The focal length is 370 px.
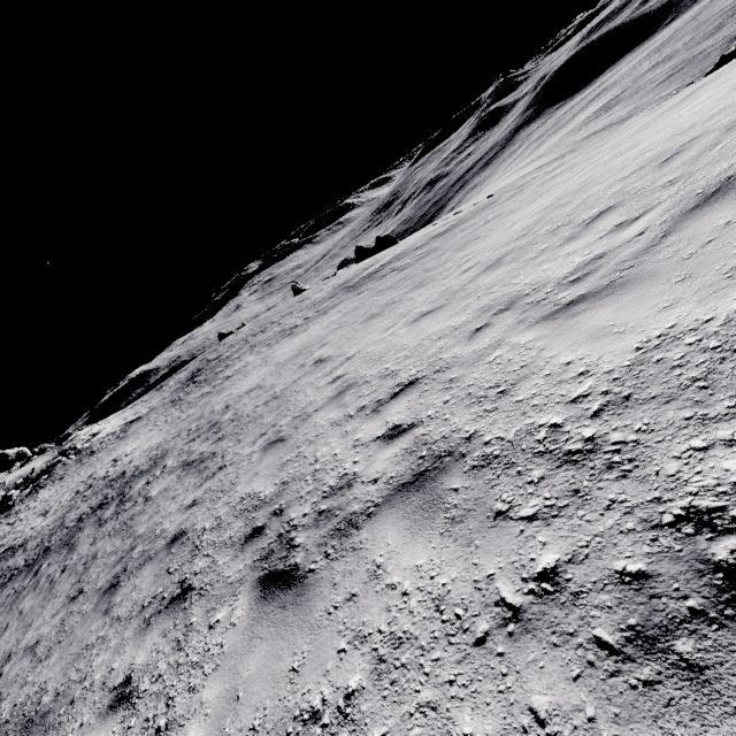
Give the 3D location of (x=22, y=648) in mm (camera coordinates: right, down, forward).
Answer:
(-7457, 6043, 7941)

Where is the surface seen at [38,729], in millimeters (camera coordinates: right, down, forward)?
(-4165, 4572, 4652)

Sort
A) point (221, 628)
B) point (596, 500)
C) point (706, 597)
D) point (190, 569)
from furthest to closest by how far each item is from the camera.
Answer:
point (190, 569) → point (221, 628) → point (596, 500) → point (706, 597)

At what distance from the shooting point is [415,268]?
586 inches

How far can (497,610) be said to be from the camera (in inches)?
74.1

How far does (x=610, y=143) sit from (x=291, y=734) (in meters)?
16.1

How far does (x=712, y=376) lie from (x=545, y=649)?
1683 millimetres

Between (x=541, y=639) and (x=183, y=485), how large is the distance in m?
10.4

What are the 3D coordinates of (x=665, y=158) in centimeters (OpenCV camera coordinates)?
(473, -334, 585)

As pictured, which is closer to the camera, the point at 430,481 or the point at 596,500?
the point at 596,500

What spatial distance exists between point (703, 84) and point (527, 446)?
38.0 ft

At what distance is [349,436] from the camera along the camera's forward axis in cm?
524

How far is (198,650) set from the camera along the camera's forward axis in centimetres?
362

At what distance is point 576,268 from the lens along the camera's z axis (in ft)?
15.7

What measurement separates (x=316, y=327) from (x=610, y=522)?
17.0 meters

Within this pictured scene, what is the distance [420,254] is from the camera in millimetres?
17250

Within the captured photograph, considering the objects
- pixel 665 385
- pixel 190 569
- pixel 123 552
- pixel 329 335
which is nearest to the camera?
pixel 665 385

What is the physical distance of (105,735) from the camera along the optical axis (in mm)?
3578

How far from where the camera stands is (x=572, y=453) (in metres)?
2.30

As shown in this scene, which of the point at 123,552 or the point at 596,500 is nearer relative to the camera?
the point at 596,500

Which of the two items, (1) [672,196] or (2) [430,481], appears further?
(1) [672,196]

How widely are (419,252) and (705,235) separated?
611 inches

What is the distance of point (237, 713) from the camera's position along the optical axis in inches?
102
